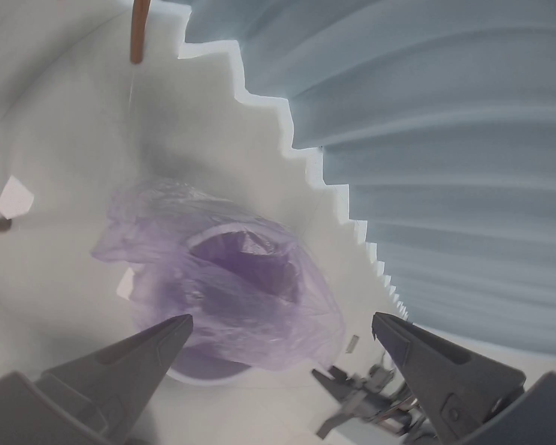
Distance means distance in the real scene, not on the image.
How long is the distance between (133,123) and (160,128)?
2.26 inches

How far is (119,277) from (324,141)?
54.7 centimetres

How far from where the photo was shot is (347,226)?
77.5 centimetres

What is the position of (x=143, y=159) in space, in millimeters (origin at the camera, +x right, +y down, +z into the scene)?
(-266, -124, 326)

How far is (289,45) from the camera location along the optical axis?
0.954 feet

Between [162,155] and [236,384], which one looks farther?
[236,384]

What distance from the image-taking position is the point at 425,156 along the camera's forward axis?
1.189 ft

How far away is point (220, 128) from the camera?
42.4 cm

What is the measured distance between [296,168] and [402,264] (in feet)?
2.465

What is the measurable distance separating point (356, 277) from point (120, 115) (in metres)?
1.009

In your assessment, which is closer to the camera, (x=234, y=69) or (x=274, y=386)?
(x=234, y=69)

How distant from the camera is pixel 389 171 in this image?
0.435 metres

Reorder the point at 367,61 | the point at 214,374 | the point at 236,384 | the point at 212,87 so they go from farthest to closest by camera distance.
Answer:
1. the point at 236,384
2. the point at 212,87
3. the point at 367,61
4. the point at 214,374

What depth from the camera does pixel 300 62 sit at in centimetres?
31.5

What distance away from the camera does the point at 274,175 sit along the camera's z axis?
539 mm

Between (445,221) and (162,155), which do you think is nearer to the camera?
(162,155)

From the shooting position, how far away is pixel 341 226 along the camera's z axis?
2.452ft

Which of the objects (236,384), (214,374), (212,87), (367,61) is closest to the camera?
(214,374)

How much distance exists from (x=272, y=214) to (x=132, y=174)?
14.14 inches

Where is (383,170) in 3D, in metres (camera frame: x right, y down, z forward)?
(0.267, -0.132, 0.447)

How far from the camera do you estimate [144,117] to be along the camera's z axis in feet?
1.030

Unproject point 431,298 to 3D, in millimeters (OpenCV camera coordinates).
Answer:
(987, 494, 1000)

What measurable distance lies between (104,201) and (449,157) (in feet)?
2.309
